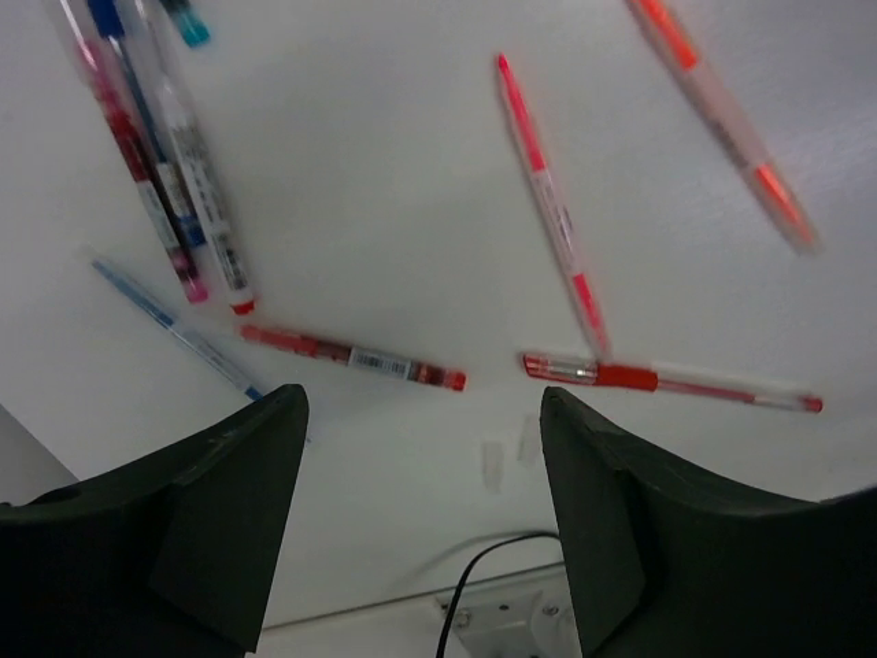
**Pulling a string tight with the blue-and-white pens at 170,183 as the anchor and the dark red pen at 354,358 as the far end, which way does it stretch in the image, left or right?**
right

**If the screen darkens row by row starting at the top, which of the dark red pen at 354,358 or the blue-and-white pens at 170,183 goes dark first?**
the blue-and-white pens

**After mirroring the image left-to-right, would the blue-and-white pens at 170,183 sit to the right or left of the dark red pen at 354,358?**
right

